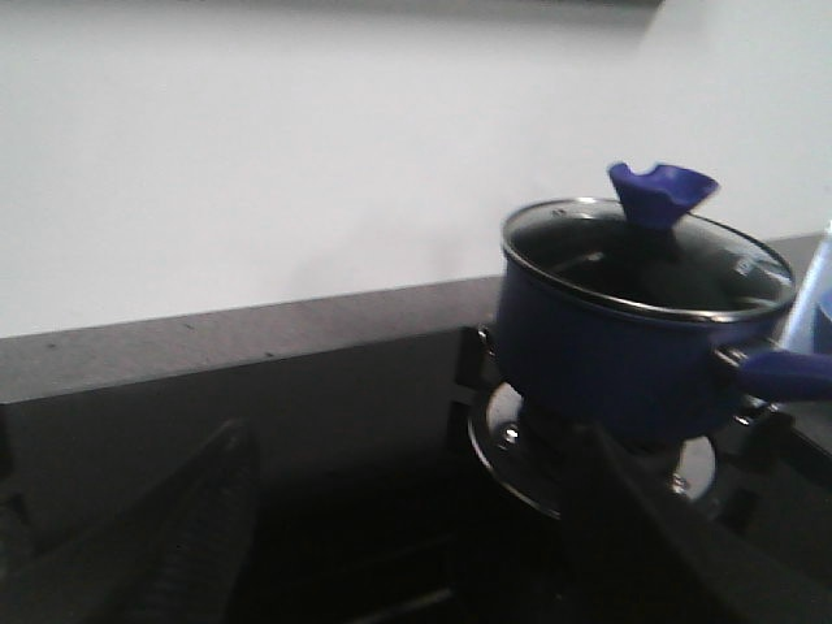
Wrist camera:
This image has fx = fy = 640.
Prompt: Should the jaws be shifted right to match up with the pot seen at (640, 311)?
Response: Yes

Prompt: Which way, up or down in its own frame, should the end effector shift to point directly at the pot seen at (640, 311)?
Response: Down

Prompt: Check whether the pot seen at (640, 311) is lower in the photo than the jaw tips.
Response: No

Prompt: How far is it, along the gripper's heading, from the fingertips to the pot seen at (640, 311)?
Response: 19.6 cm

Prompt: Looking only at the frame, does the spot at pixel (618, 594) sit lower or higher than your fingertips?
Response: Lower

